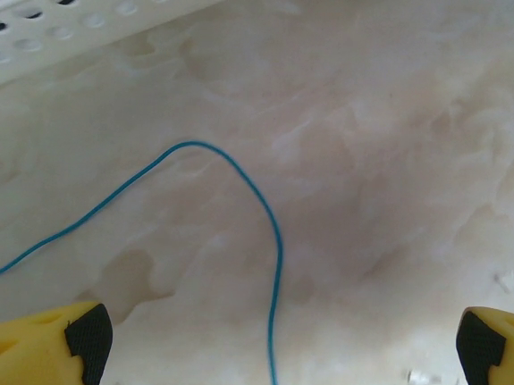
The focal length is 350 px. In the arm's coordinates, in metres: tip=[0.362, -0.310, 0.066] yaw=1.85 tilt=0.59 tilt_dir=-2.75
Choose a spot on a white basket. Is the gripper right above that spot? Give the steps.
White basket: pixel (54, 19)
Spot straight below the gripper: (291, 293)
Error right in the picture ~ -0.089 m
Error up in the picture ~ 0.104 m
Picture right, in the arm's axes = (cos(yaw), sin(yaw)) = (cos(1.85), sin(1.85)) = (-0.276, 0.961)
Picture up, in the arm's axes = (-sin(yaw), cos(yaw)) = (-0.961, -0.276)
Move = error right * picture right + error up * picture up = -0.089 * (-0.276, 0.961) + 0.104 * (-0.961, -0.276) = (-0.075, -0.114) m
New position = tip + move = (0.362, -0.310) + (-0.075, -0.114) = (0.287, -0.424) m
Distance to move = sqrt((-0.075)**2 + (-0.114)**2) = 0.136 m
Lined up (within 0.02 m)? 0.136 >= 0.02, so no
